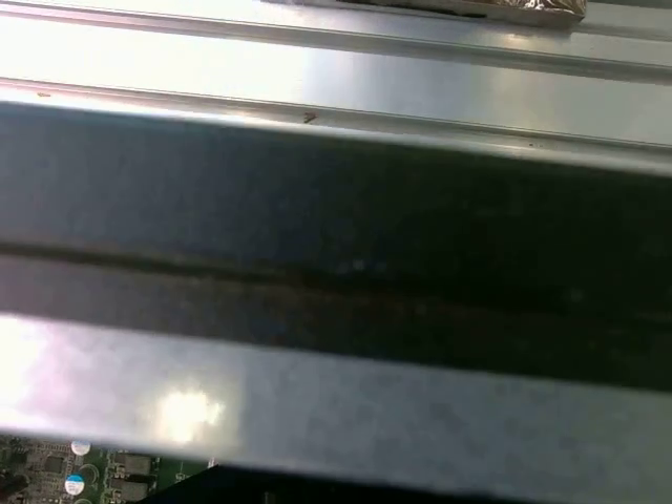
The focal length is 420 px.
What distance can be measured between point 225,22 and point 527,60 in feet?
0.506

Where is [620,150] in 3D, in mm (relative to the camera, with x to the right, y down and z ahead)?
(140, -53, 202)

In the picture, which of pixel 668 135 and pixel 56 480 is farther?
pixel 668 135

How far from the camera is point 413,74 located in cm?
20.8

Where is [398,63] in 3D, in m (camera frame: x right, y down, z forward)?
(0.032, -0.098, 0.208)

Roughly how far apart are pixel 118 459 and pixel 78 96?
0.177 meters

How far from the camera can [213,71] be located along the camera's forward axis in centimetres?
20.9

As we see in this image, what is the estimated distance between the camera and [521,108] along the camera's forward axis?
0.673 feet

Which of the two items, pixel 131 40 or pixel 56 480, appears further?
pixel 131 40

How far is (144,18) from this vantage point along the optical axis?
21.0 centimetres

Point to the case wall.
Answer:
(336,232)

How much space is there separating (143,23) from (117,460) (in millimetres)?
208

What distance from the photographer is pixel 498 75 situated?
0.207 metres

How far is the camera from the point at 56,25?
21.0cm

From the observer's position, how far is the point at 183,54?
0.210 m

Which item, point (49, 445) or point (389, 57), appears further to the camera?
point (389, 57)

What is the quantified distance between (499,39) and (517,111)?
0.038 m

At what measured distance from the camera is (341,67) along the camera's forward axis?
0.209 metres
